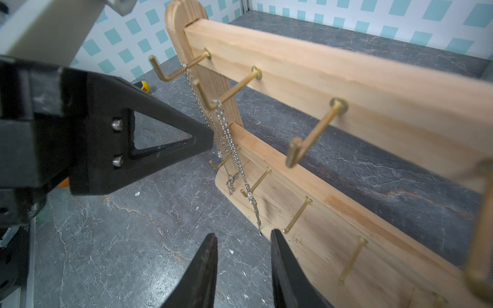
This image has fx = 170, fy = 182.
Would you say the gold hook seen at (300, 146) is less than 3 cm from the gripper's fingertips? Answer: No.
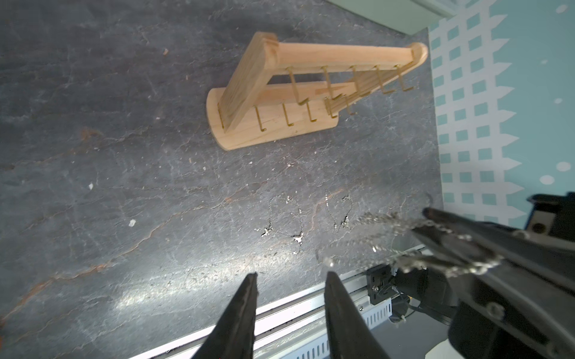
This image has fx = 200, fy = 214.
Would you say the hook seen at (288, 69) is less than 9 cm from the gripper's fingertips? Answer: No.
